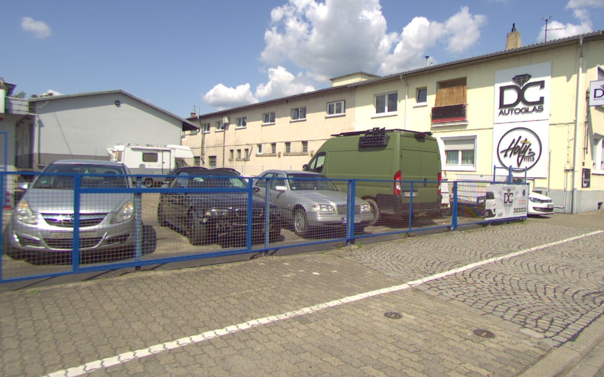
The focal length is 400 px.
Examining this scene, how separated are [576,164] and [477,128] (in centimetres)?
471

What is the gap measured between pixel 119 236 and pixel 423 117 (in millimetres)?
19849

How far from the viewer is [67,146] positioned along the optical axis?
97.3ft

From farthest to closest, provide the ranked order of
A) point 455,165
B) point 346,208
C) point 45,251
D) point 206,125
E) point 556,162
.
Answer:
point 206,125 → point 455,165 → point 556,162 → point 346,208 → point 45,251

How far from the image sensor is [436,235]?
9.27 m

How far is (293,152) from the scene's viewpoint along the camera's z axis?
104 feet

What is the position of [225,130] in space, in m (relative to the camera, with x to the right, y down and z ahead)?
(-7.80, -5.70, 40.40)

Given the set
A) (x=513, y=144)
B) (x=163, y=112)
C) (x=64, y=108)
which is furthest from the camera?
(x=163, y=112)

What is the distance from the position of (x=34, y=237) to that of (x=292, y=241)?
173 inches

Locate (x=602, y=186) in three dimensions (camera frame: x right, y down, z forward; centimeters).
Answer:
(1393, -10, 1808)

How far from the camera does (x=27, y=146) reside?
3248cm

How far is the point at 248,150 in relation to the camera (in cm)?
3690

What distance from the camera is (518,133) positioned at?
18.4 m

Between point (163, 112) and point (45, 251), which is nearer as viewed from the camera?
point (45, 251)

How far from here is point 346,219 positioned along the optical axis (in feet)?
26.6

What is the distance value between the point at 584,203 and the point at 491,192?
8.28m

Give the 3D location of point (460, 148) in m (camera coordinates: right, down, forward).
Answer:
(8.50, -2.07, 20.92)

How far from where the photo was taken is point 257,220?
7381 mm

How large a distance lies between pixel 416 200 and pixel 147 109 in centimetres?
2902

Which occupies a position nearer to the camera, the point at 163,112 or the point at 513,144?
the point at 513,144

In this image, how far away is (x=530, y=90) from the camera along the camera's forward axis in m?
17.9

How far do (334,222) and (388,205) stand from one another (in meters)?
2.49

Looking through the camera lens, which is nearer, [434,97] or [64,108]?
[434,97]
